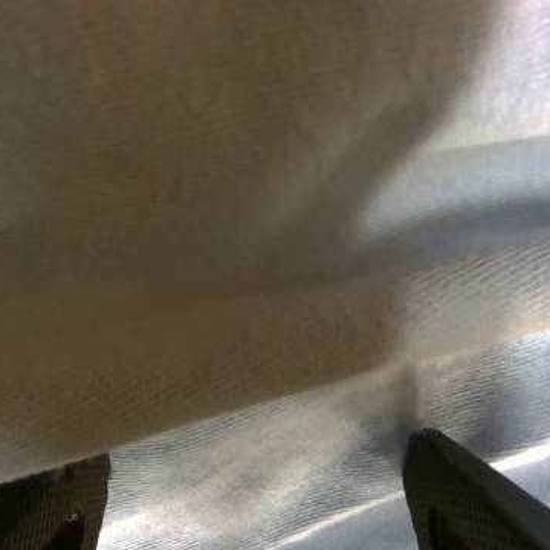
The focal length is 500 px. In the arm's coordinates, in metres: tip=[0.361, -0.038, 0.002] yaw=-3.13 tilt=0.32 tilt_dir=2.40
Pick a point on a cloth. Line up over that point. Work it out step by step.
Cloth: pixel (353, 220)
Where the gripper would land: (254, 455)
Offset right in the image ≈ 0.017 m
Offset up in the image ≈ 0.046 m
Image right, in the arm's axes = (cos(yaw), sin(yaw)) = (cos(-3.13), sin(-3.13)) = (-1.000, -0.012)
Image up, in the arm's axes = (-sin(yaw), cos(yaw)) = (0.012, -1.000)
Move = offset right × image right + offset up × image up = 0.017 × (-1.000, -0.012) + 0.046 × (0.012, -1.000) = (-0.016, -0.046) m
Target = tip + move = (0.361, -0.038) + (-0.016, -0.046) = (0.345, -0.084) m
Distance to move = √((-0.016)² + (-0.046)²) = 0.049 m
Already lined up (within 0.02 m)? 0.049 ≥ 0.02, so no
